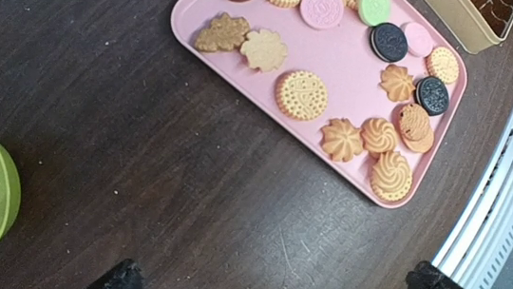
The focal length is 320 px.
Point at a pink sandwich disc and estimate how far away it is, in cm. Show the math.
Location: (322, 6)
Endpoints: (300, 8), (344, 8)
Apparent size = 344 − 300 = 44 px
Real size ≈ 4.5 cm
Depth = focal length × real size ÷ apparent size = 320 × 4.5 ÷ 44 = 32.7 cm
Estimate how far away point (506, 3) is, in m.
0.360
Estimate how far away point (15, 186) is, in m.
0.209
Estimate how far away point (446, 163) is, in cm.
34.0
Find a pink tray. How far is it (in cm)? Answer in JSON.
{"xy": [336, 53], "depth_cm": 32.4}
